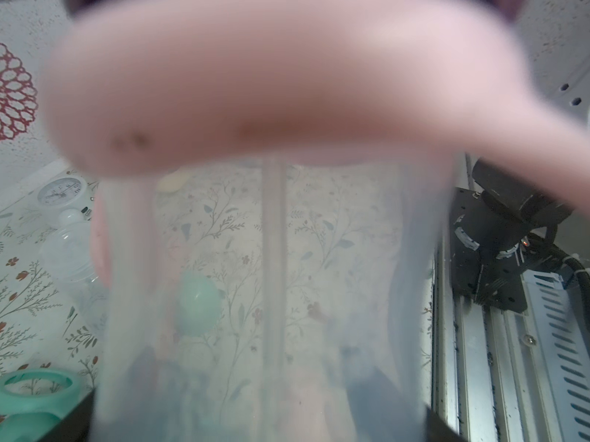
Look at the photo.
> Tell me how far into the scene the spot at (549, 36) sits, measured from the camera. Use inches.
approximately 20.6 inches
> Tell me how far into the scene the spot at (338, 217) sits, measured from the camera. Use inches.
approximately 14.3 inches
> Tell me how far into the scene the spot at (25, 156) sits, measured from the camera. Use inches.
approximately 16.5 inches
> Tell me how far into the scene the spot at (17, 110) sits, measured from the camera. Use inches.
approximately 15.4 inches
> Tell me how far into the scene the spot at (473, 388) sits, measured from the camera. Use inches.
approximately 10.8 inches
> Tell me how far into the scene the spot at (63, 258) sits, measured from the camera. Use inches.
approximately 6.7 inches
